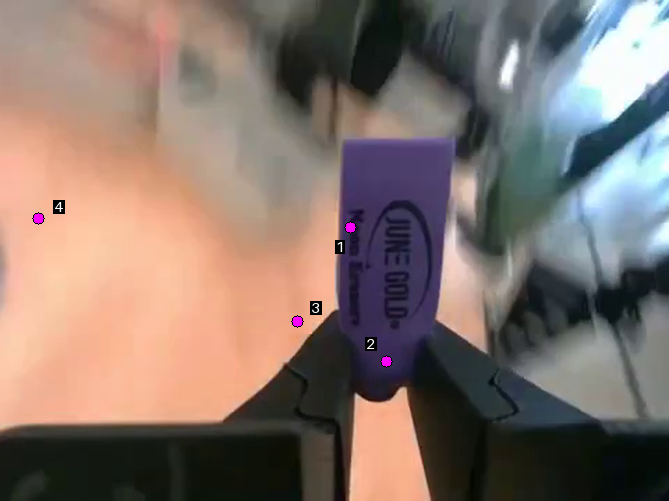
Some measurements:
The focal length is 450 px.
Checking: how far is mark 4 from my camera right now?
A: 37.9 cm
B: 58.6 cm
A: 37.9 cm
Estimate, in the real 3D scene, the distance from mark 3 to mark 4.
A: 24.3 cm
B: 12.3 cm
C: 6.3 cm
A: 24.3 cm
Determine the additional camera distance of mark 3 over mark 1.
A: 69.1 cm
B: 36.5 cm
B: 36.5 cm
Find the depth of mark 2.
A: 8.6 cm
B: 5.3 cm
A: 8.6 cm
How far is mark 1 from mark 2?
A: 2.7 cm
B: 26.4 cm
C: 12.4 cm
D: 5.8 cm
A: 2.7 cm
